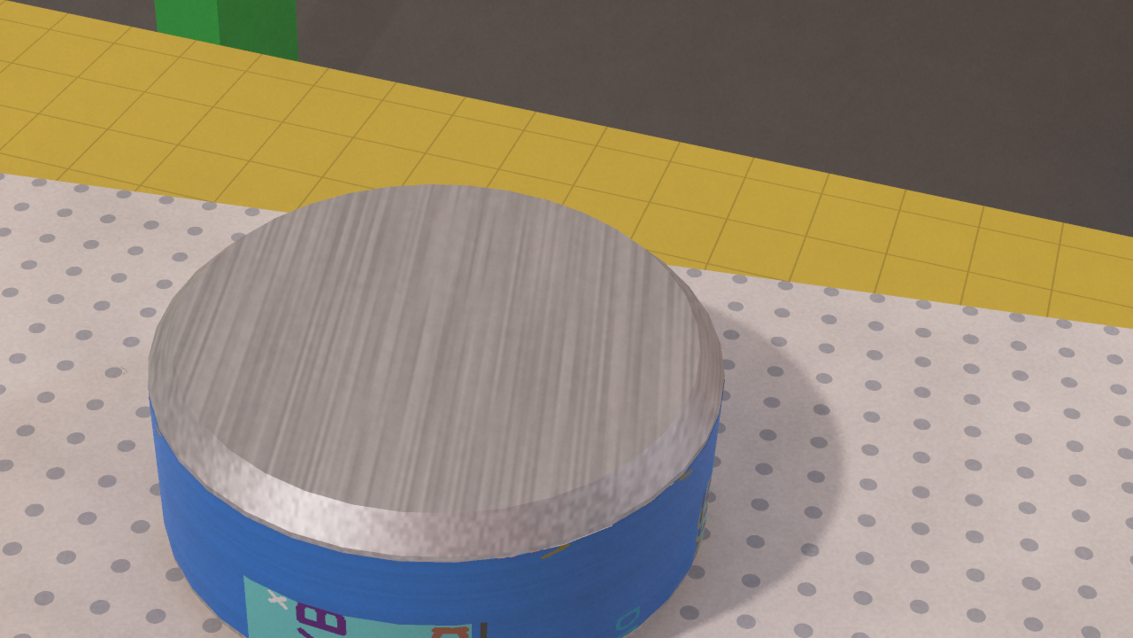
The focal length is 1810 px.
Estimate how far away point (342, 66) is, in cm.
170.0
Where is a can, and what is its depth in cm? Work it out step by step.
Position in the image: (435, 422)
Edges: (150, 411), (720, 411)
Size in pixels = 720 − 150 = 570 px
Real size ≈ 8.1 cm
Depth = focal length × real size ÷ size in pixels = 1810 × 8.1 ÷ 570 = 25.7 cm
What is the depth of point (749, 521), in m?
0.288
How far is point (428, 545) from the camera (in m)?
0.236
